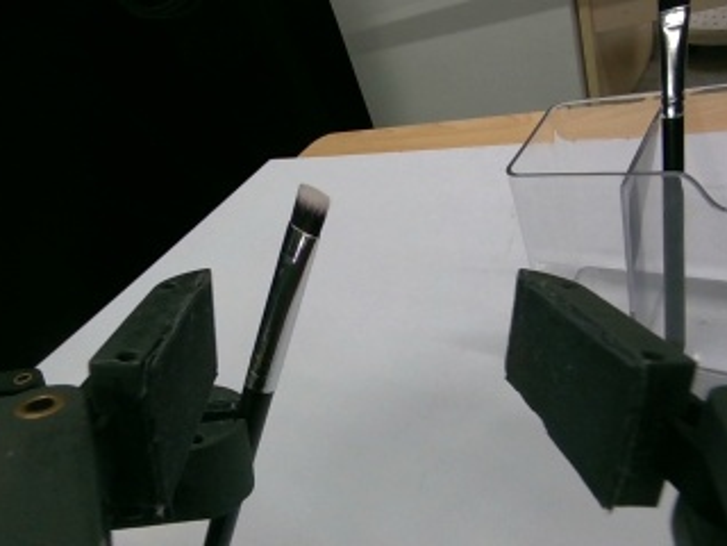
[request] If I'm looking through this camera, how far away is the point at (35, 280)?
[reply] The point at (35, 280) sits about 111.4 centimeters away.
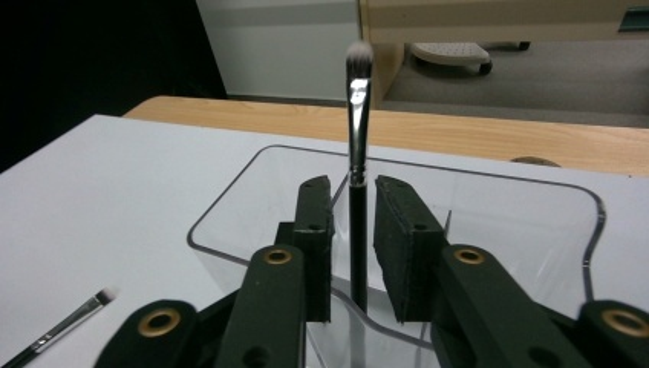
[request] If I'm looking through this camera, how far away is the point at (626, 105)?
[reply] The point at (626, 105) sits about 125.6 centimeters away.
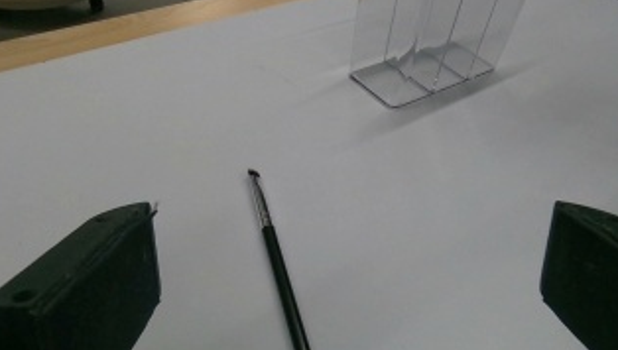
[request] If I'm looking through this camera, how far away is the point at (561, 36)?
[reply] The point at (561, 36) sits about 43.7 centimeters away.
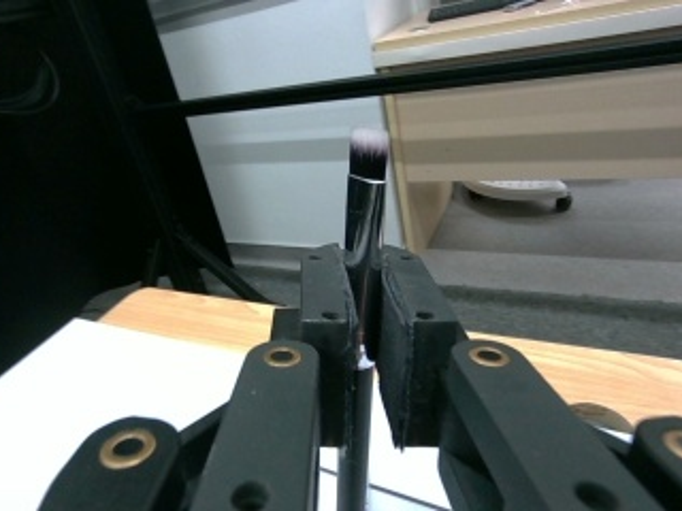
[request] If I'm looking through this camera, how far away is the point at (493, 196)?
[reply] The point at (493, 196) sits about 178.2 centimeters away.
